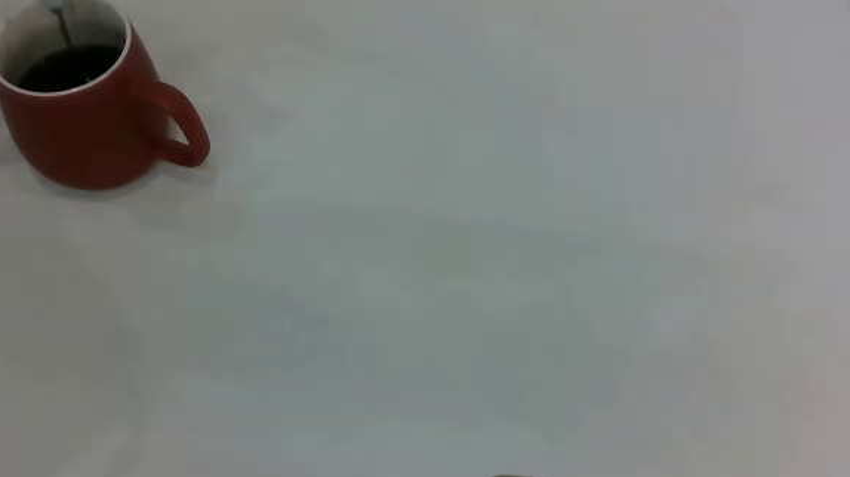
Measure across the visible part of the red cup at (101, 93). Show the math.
Physical size ≈ 9.4 cm
Endpoints: (24, 153), (149, 58)
Apparent size = √((149 - 24)² + (153 - 58)²) = 157 px
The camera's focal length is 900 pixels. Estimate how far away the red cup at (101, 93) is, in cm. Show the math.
Depth = focal length · physical size / apparent size = 900 · 9.4 / 157 = 53.9 cm
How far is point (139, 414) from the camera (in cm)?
49.3
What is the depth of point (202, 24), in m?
0.636
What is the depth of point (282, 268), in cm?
53.9
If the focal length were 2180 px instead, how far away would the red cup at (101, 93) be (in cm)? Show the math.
Depth = focal length · physical size / apparent size = 2180 · 9.4 / 157 = 130.5 cm
